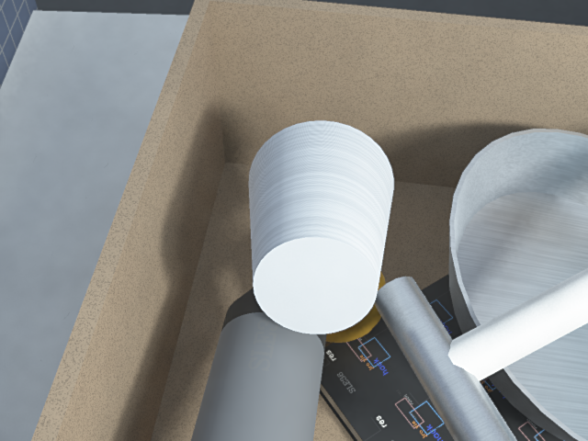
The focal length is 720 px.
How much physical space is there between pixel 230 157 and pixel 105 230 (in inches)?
4.86

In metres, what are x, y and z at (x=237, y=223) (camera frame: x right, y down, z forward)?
(-0.047, 0.003, 0.596)

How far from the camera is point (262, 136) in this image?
60.5 centimetres

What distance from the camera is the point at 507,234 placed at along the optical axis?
50.2 cm

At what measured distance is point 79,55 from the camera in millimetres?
729

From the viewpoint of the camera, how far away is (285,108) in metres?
0.577

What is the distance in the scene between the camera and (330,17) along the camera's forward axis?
50.3 cm

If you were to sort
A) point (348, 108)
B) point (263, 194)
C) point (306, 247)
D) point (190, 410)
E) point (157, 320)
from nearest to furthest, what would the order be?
point (306, 247) → point (263, 194) → point (157, 320) → point (190, 410) → point (348, 108)

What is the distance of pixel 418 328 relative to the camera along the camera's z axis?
1.263 feet

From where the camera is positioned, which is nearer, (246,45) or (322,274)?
(322,274)

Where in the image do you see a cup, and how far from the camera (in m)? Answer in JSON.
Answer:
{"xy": [318, 225], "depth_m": 0.357}

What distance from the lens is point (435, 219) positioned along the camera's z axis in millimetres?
601

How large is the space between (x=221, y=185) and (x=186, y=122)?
0.476 feet

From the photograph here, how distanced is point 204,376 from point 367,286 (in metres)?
0.193

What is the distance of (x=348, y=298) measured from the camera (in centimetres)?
37.1

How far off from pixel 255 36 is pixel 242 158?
134 millimetres

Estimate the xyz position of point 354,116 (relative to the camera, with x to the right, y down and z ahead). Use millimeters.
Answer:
(48, -83, 573)
